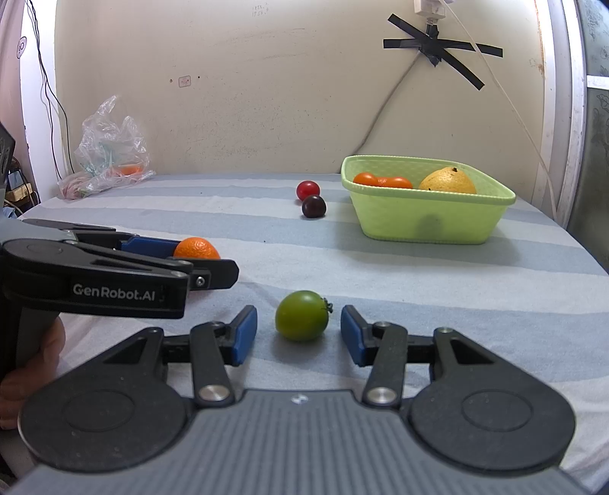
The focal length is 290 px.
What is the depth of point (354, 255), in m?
0.231
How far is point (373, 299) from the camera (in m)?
0.180
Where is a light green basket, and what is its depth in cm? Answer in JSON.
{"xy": [426, 223], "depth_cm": 22.5}
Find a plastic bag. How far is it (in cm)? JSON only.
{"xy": [110, 152], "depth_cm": 55.4}
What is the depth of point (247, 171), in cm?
56.7
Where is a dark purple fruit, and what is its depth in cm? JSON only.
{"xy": [313, 206], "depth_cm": 30.0}
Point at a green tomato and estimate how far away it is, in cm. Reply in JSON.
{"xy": [302, 321], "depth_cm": 14.4}
